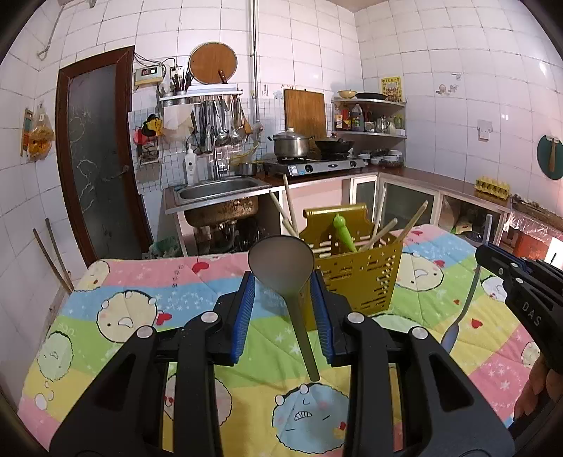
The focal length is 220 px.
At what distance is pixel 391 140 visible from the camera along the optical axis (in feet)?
6.34

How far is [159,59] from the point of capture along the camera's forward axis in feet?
3.33

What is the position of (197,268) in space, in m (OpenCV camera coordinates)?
(-0.187, 0.100, 0.453)

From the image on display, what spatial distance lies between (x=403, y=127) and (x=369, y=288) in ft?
6.86

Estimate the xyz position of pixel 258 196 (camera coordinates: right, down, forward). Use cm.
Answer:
(-14.5, -17.3, 137.6)

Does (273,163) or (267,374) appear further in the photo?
(273,163)

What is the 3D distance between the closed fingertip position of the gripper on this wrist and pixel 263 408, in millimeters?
192

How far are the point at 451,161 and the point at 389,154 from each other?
647mm

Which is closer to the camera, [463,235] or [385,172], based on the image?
[463,235]

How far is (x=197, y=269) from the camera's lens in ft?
1.49

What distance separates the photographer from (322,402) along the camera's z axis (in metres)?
0.19

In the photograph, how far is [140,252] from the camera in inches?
56.08

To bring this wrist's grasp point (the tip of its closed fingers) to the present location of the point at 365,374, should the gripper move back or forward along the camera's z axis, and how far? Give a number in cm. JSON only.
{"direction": "back", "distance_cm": 8.4}

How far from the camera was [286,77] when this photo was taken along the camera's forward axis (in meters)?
1.56

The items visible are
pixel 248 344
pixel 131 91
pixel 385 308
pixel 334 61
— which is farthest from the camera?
pixel 334 61

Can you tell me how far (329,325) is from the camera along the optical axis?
0.07m

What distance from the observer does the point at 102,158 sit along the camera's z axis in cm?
108.4

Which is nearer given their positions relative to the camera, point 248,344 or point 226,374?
point 226,374

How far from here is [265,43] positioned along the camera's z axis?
4.433 feet

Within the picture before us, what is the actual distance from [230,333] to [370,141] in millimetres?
2464

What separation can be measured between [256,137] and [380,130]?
115.2cm

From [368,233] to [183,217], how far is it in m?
1.06

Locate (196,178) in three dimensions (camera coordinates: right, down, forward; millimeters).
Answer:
(-605, -321, 1437)

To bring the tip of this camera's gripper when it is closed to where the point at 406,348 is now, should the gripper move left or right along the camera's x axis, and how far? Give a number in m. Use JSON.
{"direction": "right", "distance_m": 0.044}

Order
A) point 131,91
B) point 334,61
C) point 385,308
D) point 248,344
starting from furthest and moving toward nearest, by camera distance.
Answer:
1. point 334,61
2. point 131,91
3. point 385,308
4. point 248,344

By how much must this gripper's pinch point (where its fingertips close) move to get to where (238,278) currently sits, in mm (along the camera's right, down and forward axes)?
(-86, 75, 293)

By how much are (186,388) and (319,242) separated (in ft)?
1.02
